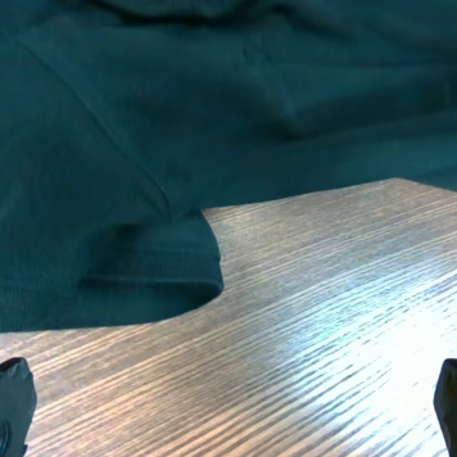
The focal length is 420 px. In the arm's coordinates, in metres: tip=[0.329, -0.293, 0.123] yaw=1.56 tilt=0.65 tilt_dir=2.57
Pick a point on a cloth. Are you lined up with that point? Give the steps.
Cloth: at (48, 123)
Spot straight below the gripper: (146, 317)
Error right in the picture ≈ -0.048 m
Error up in the picture ≈ 0.089 m
Picture right, in the arm's axes = (cos(yaw), sin(yaw)) = (cos(1.56), sin(1.56)) = (0.011, 1.000)
Picture up, in the arm's axes = (-sin(yaw), cos(yaw)) = (-1.000, 0.011)
Move = error right * picture right + error up * picture up = -0.048 * (0.011, 1.000) + 0.089 * (-1.000, 0.011) = (-0.090, -0.047) m
Goal = tip + move = (0.329, -0.293) + (-0.090, -0.047) = (0.239, -0.340) m
Distance to move = sqrt((-0.090)^2 + (-0.047)^2) = 0.102 m
Lined up (within 0.02 m)? 0.102 >= 0.02, so no
